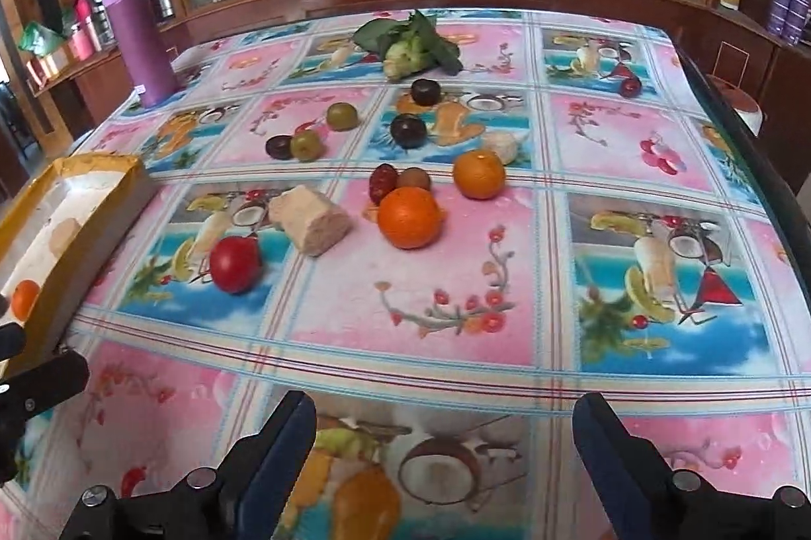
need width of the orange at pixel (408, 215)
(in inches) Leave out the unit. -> 1.3
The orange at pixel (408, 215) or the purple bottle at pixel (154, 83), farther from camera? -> purple bottle
